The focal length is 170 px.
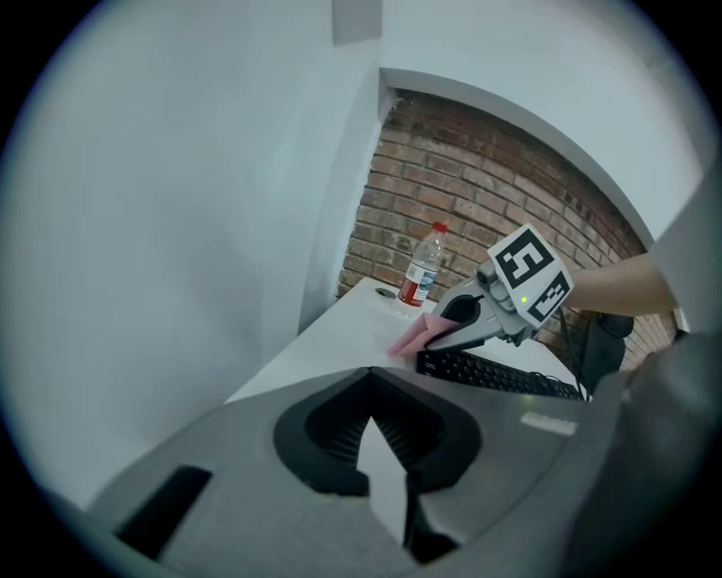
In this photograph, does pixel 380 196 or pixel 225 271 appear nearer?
pixel 225 271

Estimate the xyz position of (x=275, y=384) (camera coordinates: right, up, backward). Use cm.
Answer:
(-9.7, -10.5, -15.5)

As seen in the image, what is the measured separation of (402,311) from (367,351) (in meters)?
0.17

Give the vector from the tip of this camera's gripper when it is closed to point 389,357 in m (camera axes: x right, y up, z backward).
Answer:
(0.028, -0.057, -0.141)

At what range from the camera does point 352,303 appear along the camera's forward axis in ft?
1.28

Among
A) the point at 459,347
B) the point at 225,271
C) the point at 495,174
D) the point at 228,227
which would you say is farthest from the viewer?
the point at 495,174

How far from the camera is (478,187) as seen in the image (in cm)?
45.1

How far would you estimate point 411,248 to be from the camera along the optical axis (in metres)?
0.55

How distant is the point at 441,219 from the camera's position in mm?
507

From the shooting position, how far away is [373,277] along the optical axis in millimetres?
609

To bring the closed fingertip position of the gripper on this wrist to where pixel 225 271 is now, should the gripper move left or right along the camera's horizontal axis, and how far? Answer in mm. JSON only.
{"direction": "left", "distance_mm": 322}

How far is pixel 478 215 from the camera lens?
474 millimetres

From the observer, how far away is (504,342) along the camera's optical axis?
0.42 meters

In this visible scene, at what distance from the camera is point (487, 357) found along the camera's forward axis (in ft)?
1.05

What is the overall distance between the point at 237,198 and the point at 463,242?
62.5cm

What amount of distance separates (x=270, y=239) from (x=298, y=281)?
134 mm

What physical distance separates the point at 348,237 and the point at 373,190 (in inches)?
7.33

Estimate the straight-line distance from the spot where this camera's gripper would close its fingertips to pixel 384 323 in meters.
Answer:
0.24

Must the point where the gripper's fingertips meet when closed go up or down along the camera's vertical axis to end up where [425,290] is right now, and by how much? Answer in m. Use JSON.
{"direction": "up", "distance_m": 0.044}

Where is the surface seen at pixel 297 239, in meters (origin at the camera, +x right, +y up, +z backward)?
(-0.179, 0.121, -0.415)

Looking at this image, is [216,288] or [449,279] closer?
[216,288]

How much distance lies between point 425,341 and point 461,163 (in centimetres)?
57.5

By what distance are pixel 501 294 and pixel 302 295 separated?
455 millimetres

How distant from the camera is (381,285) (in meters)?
0.57

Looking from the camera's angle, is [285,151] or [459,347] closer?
[459,347]

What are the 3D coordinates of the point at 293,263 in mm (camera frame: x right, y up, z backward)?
(-196, 62, -437)

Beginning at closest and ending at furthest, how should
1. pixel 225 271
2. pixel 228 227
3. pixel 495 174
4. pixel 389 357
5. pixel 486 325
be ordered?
pixel 486 325 → pixel 389 357 → pixel 228 227 → pixel 225 271 → pixel 495 174
